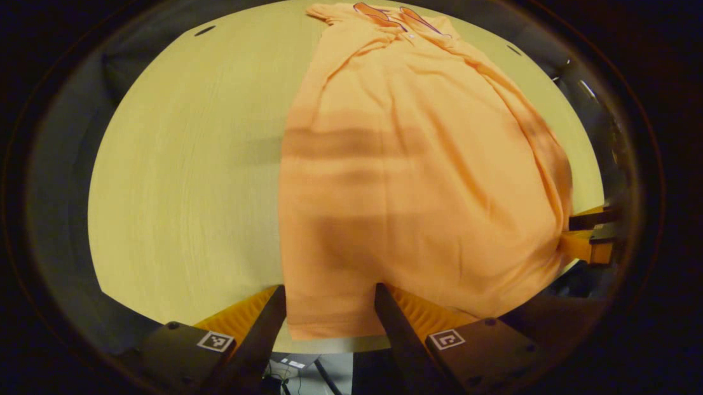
Input: How far into the scene is the spot at column 195, row 225, counting from the camera? Give it in mm.
Output: 130 mm
Input: What depth would a depth sensor at the camera report for the spot at column 469, row 149? Give it in mm.
Output: 148 mm
Input: Estimate the camera's range to the spot at column 335, row 293. Give it in mm.
Output: 125 mm
Input: From where the camera is, is the spot at column 408, row 321 the more distant one compared to the spot at column 261, row 154? (yes/no)
Output: no
Input: I need the actual distance from the spot at column 469, row 149 to the spot at column 354, row 289, not the on-screen one. Give it in mm.
Output: 155 mm
